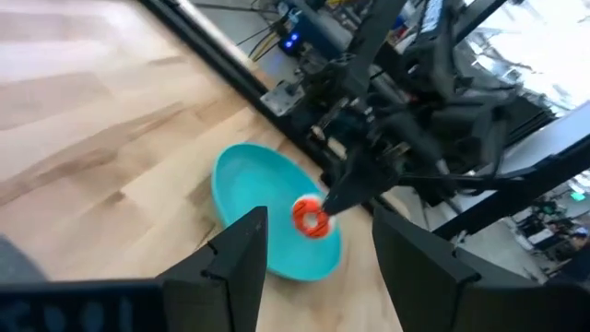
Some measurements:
**How wide does the hand have to open to take the red donut in cm?**
Roughly 3.7 centimetres.

**Estimate how far from the lens the red donut is. Answer in cm.**
Close to 32.6 centimetres.

